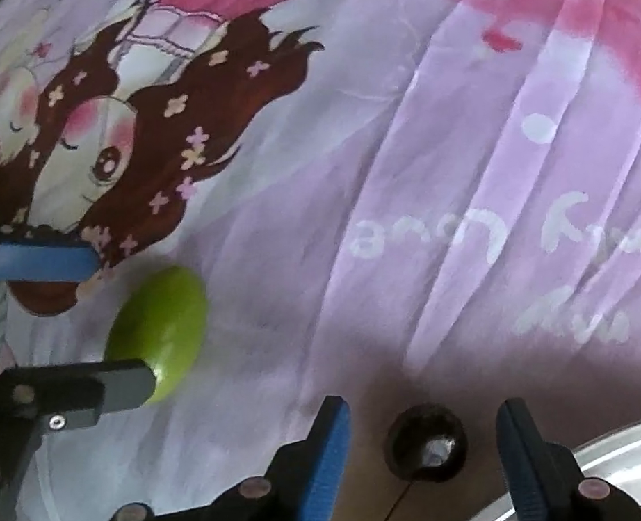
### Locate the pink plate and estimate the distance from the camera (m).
can't see any pink plate

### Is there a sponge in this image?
no

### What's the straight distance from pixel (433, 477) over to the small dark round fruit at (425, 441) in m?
0.014 m

